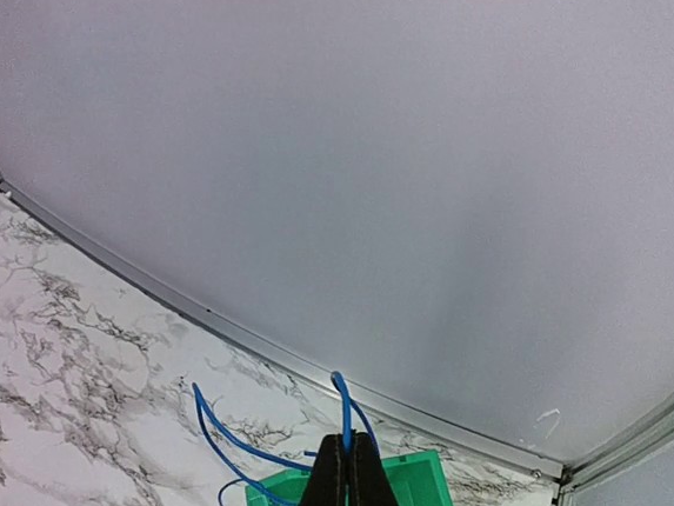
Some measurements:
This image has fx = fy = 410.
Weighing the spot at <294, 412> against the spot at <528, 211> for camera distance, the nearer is the spot at <528, 211>.
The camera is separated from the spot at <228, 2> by 25.2 cm.
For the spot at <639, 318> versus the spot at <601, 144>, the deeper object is the spot at <639, 318>.
